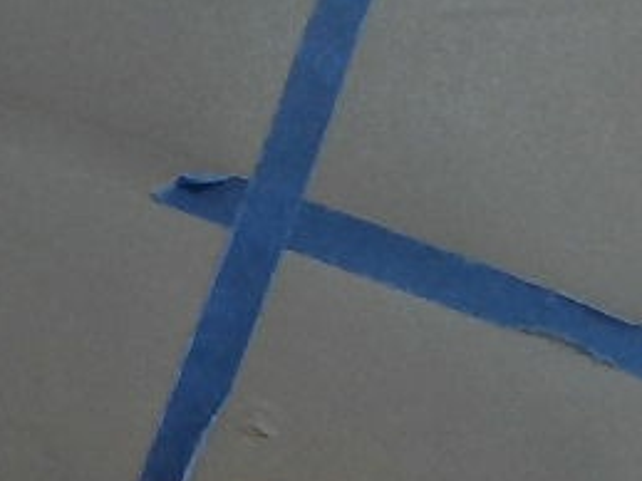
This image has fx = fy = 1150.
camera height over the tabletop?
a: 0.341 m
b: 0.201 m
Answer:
b
